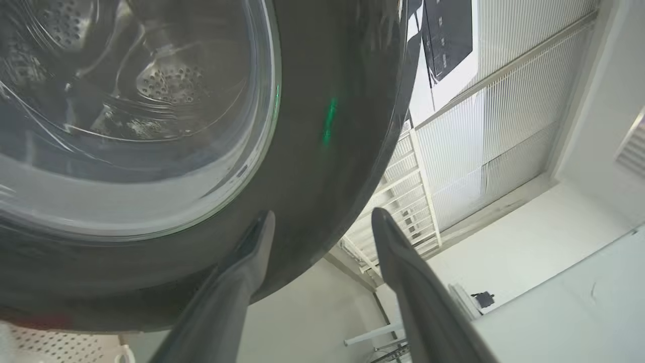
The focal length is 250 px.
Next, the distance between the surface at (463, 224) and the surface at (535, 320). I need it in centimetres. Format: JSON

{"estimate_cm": 144.6}

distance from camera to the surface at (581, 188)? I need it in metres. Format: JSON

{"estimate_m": 2.004}

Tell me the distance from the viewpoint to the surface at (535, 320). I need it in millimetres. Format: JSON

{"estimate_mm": 974}

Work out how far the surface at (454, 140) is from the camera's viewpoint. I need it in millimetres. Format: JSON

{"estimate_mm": 1665}

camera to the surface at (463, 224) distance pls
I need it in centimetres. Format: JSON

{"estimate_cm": 233.6}

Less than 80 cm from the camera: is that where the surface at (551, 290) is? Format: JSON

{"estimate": false}

